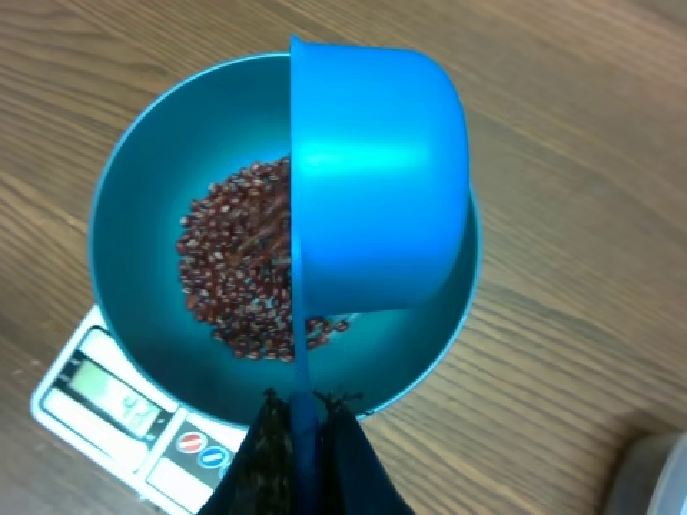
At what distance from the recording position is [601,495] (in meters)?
0.290

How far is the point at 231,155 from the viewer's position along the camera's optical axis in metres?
0.253

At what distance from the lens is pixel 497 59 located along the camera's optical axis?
348 millimetres

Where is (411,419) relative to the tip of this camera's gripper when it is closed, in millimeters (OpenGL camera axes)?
(46, -65, -191)

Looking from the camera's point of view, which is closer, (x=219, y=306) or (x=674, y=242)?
(x=219, y=306)

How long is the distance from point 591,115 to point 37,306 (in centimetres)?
39.9

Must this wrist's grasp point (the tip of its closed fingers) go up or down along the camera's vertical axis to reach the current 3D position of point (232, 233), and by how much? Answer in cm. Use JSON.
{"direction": "up", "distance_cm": 4.7}

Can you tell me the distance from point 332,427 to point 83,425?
232mm

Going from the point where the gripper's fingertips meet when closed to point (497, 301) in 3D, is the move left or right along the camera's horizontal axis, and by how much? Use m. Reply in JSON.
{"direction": "right", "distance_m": 0.105}

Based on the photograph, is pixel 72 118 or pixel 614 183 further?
pixel 614 183

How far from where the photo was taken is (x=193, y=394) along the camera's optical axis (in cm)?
18.8

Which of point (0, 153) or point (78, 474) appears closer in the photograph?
point (78, 474)

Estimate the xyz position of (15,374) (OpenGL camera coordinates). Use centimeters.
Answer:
(-19.6, -7.0, -26.5)

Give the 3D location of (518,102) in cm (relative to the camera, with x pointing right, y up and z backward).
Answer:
(12.7, 11.3, -34.2)

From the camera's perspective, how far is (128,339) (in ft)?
0.603

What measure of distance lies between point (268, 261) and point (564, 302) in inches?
7.82

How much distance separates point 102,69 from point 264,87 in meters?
0.161

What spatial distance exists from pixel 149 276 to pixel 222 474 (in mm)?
117

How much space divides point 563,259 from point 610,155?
0.293 feet

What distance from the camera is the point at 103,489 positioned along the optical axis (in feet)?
0.847

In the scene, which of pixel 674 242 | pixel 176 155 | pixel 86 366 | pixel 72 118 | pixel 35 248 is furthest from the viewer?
pixel 674 242

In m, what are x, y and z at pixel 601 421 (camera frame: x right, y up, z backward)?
(0.162, -0.103, -0.299)

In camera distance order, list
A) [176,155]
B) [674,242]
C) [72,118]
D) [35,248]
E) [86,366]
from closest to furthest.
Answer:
[176,155] → [86,366] → [35,248] → [72,118] → [674,242]

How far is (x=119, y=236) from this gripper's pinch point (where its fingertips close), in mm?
152

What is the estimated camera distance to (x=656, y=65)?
363 millimetres

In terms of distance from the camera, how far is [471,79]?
1.122ft

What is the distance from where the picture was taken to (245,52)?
1.074ft
